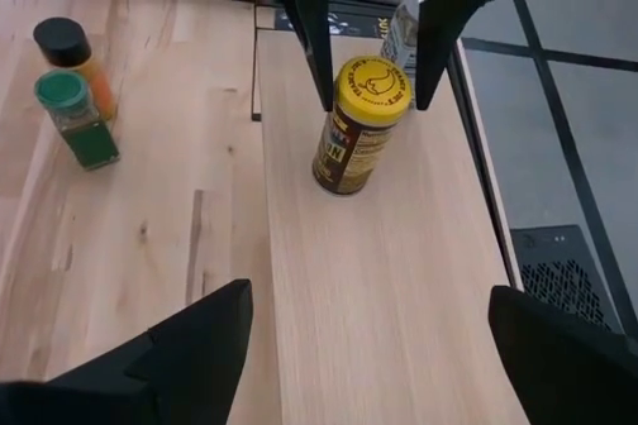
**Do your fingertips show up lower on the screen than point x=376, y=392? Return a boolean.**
false

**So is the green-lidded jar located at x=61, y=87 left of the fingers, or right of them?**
left

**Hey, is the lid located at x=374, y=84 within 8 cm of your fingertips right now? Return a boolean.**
false

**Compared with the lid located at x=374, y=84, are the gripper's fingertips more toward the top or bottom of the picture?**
bottom

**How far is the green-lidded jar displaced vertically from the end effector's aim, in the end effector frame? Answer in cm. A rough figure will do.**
5 cm up

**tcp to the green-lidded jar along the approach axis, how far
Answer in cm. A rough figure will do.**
31 cm

